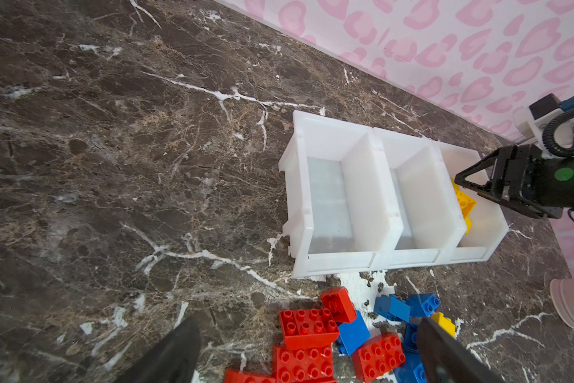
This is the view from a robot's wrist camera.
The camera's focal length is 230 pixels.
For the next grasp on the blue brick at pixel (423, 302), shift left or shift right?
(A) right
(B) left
A
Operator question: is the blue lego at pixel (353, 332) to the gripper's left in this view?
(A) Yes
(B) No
B
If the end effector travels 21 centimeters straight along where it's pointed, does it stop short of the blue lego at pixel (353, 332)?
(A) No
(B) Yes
A
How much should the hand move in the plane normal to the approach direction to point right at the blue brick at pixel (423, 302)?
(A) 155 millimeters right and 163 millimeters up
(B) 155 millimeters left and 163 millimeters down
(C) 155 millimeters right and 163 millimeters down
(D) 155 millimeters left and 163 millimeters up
C
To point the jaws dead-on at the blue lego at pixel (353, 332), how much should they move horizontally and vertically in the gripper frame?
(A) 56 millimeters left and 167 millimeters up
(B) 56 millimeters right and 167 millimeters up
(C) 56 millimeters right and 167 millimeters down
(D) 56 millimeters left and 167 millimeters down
C
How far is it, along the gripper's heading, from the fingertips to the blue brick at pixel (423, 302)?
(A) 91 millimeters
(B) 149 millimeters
B
